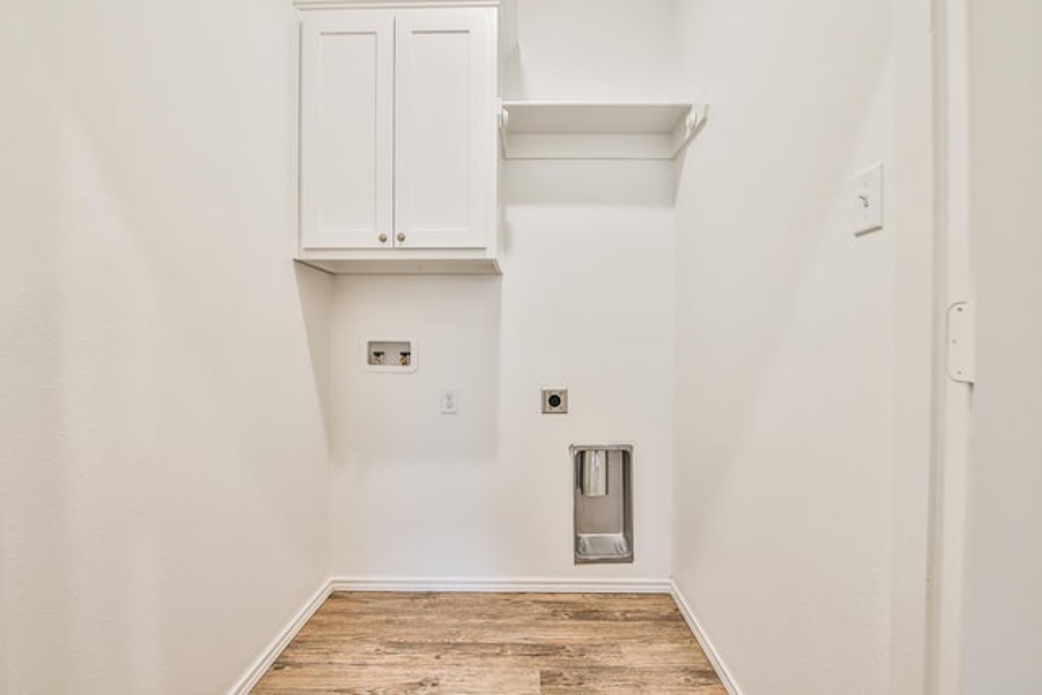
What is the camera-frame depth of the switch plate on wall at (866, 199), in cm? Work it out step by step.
Edge pixels: (867, 168), (867, 233)
True size across the view ≈ 11.8 cm
Apparent size = 233 − 168 = 65 px
Focal length ≈ 490 px
Depth = focal length × true size / apparent size = 490 × 11.8 / 65 = 89.0 cm
